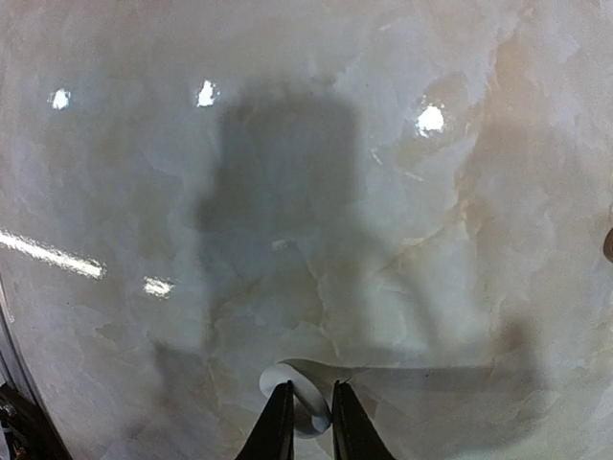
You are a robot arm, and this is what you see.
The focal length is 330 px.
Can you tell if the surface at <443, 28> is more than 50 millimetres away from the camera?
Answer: yes
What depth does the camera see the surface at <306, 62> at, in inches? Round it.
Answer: ~3 inches
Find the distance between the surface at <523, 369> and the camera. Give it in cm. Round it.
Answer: ~9 centimetres
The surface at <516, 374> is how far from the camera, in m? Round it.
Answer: ~0.09 metres
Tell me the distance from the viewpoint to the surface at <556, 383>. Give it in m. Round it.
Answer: ~0.09 metres
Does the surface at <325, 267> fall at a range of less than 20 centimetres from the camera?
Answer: yes
